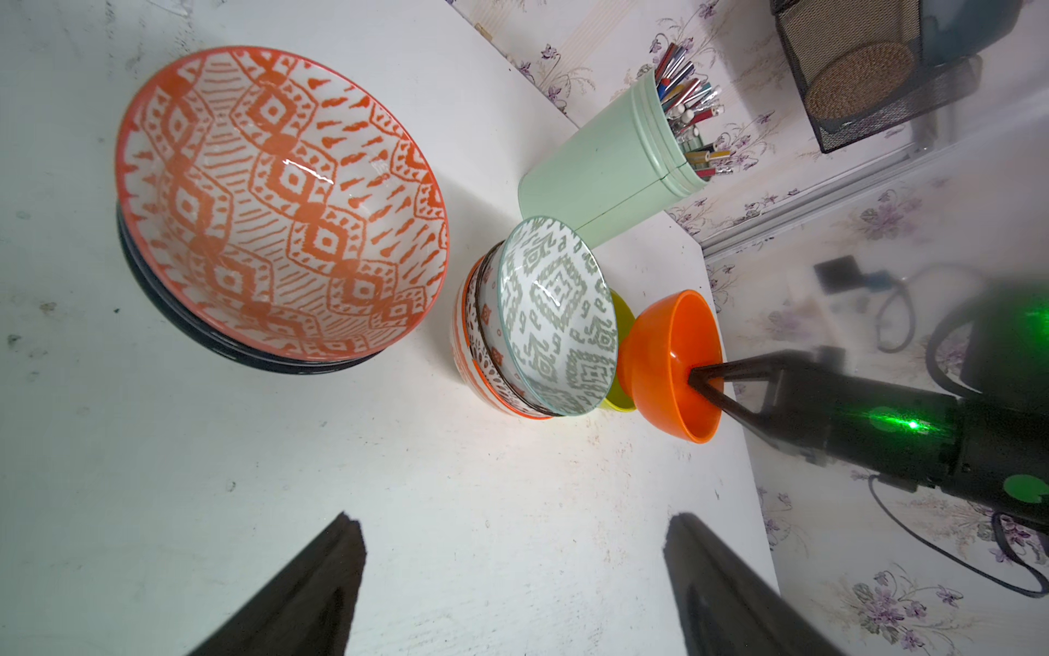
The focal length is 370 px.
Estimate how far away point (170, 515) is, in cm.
15.6
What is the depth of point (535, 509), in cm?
28.8
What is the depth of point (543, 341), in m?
0.269
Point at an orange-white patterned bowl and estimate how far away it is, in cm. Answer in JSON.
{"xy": [282, 203], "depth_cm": 17.9}
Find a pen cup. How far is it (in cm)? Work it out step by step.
Position in the image: (617, 174)
Opposite edges: (522, 213), (672, 131)
Size in the image = sqrt((672 - 522)**2 + (213 - 131)**2) = 171 px
Real size ~ 15.4 cm
Distance = focal length * real size / size in the image = 370 * 15.4 / 171 = 33.3 cm
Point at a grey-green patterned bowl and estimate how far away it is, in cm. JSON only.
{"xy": [548, 312], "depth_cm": 26.8}
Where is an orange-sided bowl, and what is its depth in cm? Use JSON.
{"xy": [661, 349], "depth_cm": 26.9}
